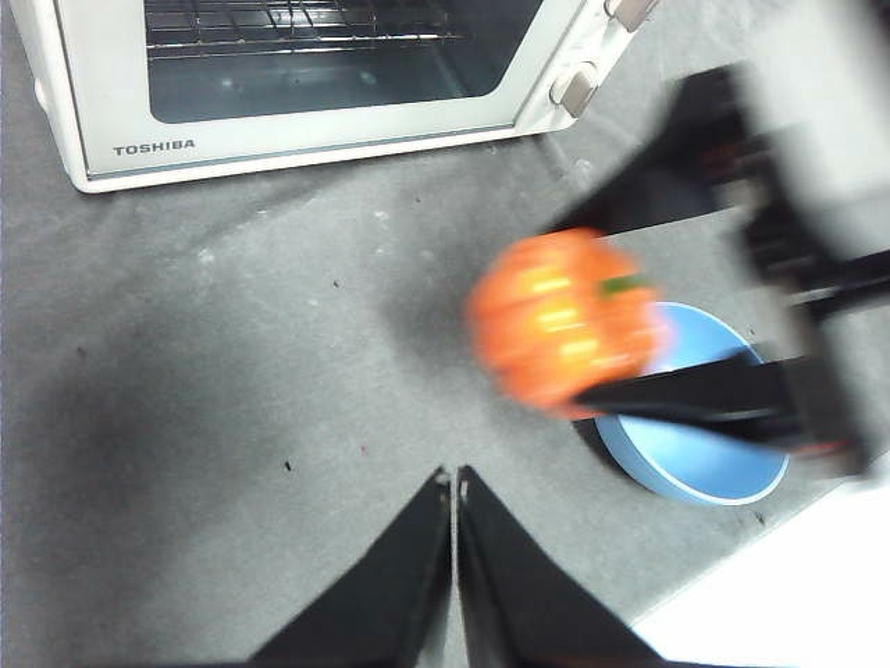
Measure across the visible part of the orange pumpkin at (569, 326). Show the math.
Actual size ≈ 6.6 cm
Opposite edges: (505, 252), (614, 379)
Size in pixels = √((614 - 505)² + (379 - 252)²) = 167 px
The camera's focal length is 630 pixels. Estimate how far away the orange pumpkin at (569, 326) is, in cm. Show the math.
Distance from the camera = focal length · actual size / size in pixels = 630 · 6.6 / 167 = 24.9 cm
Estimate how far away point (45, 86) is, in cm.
31.2
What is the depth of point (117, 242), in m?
0.368
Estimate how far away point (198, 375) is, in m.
0.349
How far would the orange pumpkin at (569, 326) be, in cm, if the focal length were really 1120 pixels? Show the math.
Distance from the camera = focal length · actual size / size in pixels = 1120 · 6.6 / 167 = 44.3 cm
